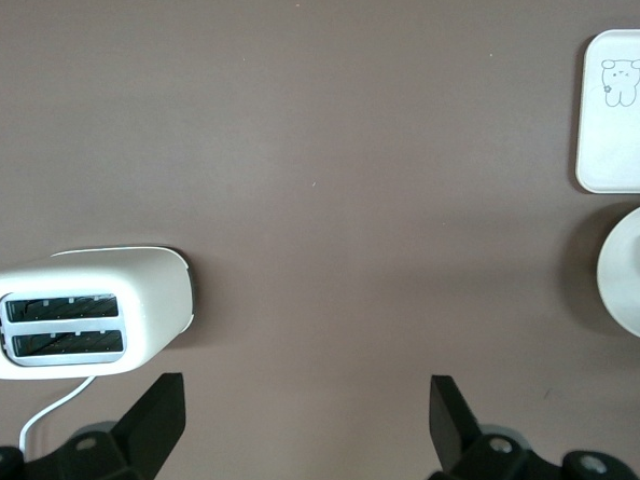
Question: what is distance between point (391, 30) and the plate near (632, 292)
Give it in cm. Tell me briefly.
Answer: I get 52.5 cm.

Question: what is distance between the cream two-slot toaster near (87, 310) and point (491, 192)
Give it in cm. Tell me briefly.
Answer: I get 55.7 cm.

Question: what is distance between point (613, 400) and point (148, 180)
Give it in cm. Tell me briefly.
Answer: I get 78.5 cm.

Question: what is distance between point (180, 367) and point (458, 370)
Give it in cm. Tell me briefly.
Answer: I get 42.9 cm.

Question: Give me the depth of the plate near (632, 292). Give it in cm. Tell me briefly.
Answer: The camera is 60.8 cm from the plate near (632, 292).

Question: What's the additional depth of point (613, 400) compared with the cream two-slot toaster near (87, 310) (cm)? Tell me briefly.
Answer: Just about 12.7 cm.

